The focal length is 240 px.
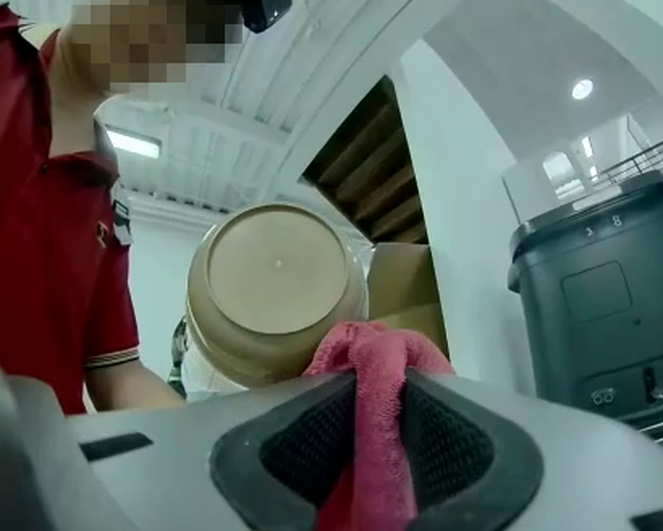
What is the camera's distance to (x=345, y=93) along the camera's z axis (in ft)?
4.999

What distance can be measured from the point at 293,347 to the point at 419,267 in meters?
0.783

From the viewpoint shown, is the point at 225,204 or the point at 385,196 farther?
the point at 225,204

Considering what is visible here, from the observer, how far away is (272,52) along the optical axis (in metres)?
1.436

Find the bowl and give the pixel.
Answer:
(272, 284)

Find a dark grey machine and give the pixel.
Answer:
(623, 306)

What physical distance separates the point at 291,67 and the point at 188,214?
2249 millimetres

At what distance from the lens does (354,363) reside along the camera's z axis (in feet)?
0.353

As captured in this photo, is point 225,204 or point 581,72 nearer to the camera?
point 581,72

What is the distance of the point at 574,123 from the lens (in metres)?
1.819

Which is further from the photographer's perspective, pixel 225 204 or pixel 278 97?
pixel 225 204

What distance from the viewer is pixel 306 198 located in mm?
2960

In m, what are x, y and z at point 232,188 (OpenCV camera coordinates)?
(-1.273, -0.941, 2.975)

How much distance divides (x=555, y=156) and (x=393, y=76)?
4.180 ft

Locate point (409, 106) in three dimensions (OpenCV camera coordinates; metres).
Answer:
(0.374, -0.819, 1.054)

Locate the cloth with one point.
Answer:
(364, 501)

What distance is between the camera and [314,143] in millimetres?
2015

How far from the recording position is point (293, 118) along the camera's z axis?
2.028m

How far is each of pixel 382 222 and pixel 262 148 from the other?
149.8 centimetres

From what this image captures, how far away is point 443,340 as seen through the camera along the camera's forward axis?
90.7 cm
